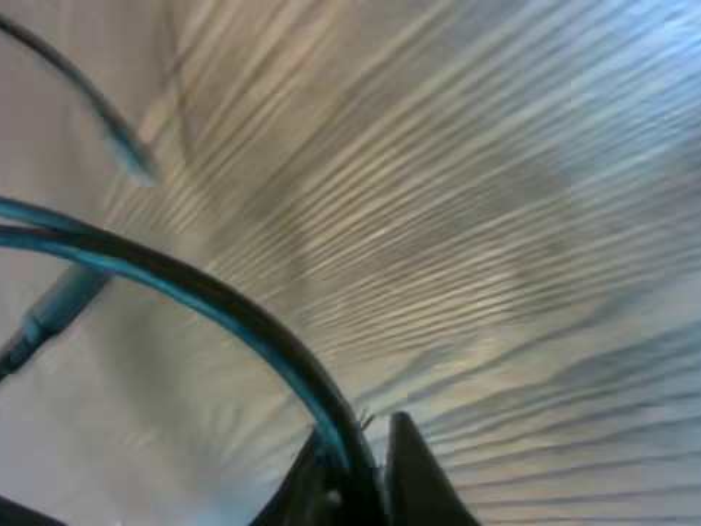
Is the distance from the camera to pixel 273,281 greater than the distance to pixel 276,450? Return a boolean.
false
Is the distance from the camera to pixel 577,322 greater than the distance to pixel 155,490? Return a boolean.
false
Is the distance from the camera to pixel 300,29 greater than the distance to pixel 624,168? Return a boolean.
true
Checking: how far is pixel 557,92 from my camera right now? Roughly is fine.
The depth at pixel 557,92 is 0.11 m.
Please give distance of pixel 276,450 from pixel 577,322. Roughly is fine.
The estimated distance from pixel 577,322 to pixel 276,450 is 0.22 m.
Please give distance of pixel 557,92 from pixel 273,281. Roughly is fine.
Measured in 3D, the distance from pixel 557,92 to pixel 273,281 is 0.15 m.
